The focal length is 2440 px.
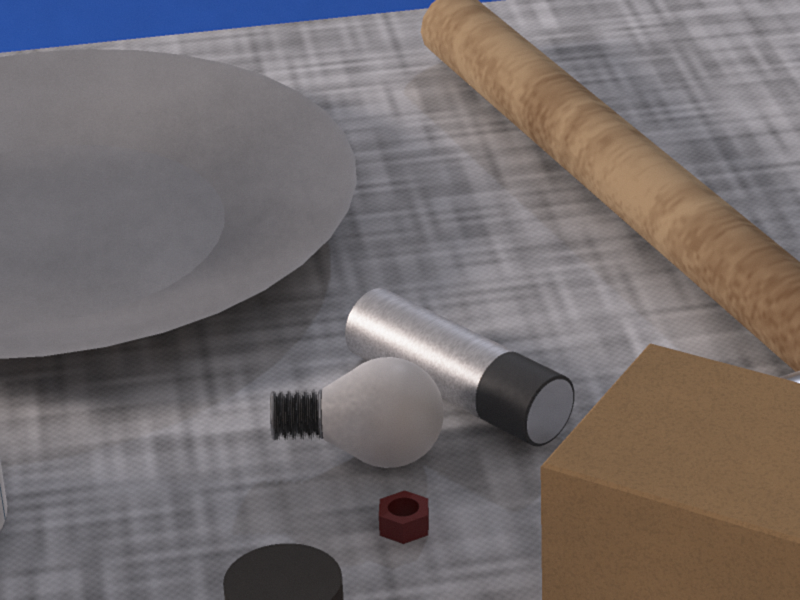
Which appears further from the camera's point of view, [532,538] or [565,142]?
[565,142]

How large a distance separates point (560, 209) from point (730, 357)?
100 mm

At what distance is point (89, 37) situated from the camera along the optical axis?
2.87 metres

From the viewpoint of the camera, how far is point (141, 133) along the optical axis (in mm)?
823

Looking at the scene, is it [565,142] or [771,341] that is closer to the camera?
[771,341]

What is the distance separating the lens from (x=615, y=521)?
543mm

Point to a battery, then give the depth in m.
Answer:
(464, 366), 0.672 m

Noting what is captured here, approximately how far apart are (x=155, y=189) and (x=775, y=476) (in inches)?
12.29

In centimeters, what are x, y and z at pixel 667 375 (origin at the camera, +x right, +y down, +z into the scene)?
(6.3, 1.8, 57.5)

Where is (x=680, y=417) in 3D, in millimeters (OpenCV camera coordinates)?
(64, 27, 560)

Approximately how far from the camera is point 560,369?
0.70 meters

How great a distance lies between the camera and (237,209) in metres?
0.78

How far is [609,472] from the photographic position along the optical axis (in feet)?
1.78

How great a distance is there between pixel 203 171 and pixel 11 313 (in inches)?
3.89

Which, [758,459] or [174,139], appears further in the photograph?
[174,139]

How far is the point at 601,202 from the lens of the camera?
0.78 meters

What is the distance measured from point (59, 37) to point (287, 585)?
2.36 metres

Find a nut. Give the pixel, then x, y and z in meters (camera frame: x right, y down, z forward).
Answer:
[403,517], at (0.001, 0.056, 0.633)

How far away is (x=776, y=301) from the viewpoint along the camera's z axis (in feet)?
2.25
